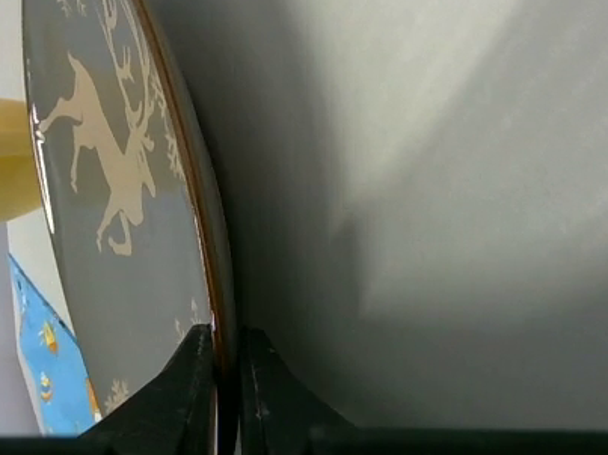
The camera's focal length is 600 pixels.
Query: Now determine: the plate at (113,183) or the spot at pixel (344,208), which is farther from the camera?
A. the plate at (113,183)
B. the spot at pixel (344,208)
Result: A
Query: which one closer to camera, the spot at pixel (420,339) or the spot at pixel (98,160)?
A. the spot at pixel (420,339)
B. the spot at pixel (98,160)
Result: A
Query: Based on this photo, what's the distance between the plate at (113,183) and the spot at pixel (98,160)?
Result: 1.5 cm
Query: Kindly provide the distance between the spot at pixel (451,339) and the spot at pixel (420,339).
Result: 0.8 cm
